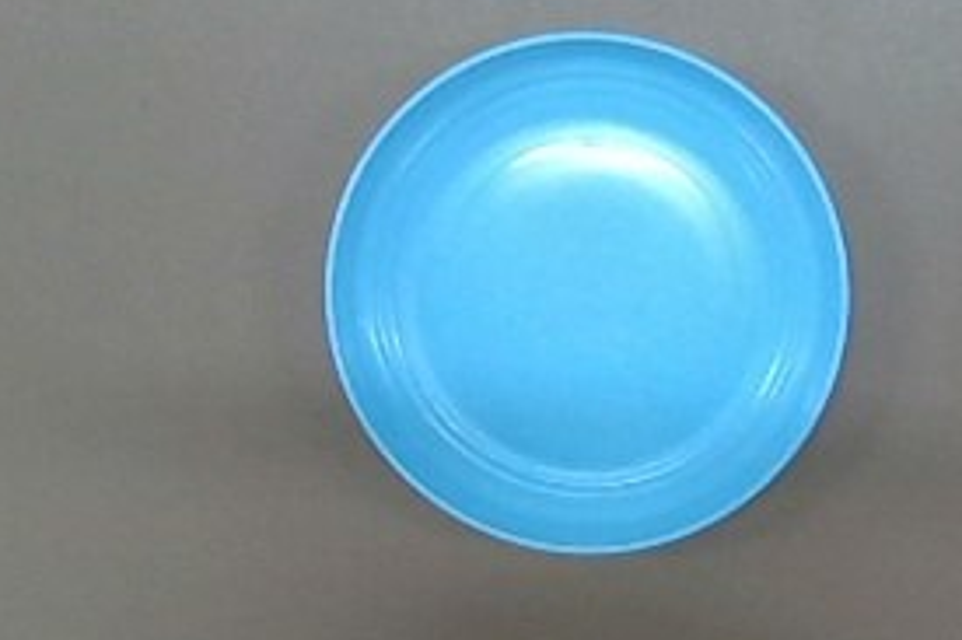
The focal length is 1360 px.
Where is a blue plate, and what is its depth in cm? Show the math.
Pixel: (585, 292)
Endpoints: (404, 477), (772, 108)
Size in the image = √((772 − 404)² + (477 − 108)²) = 521 px
Actual size ≈ 19.9 cm
Depth = focal length × actual size / size in the image = 1360 × 19.9 / 521 = 51.9 cm
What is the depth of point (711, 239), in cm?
52.2
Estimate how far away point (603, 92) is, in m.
0.510
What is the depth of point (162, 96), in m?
0.525
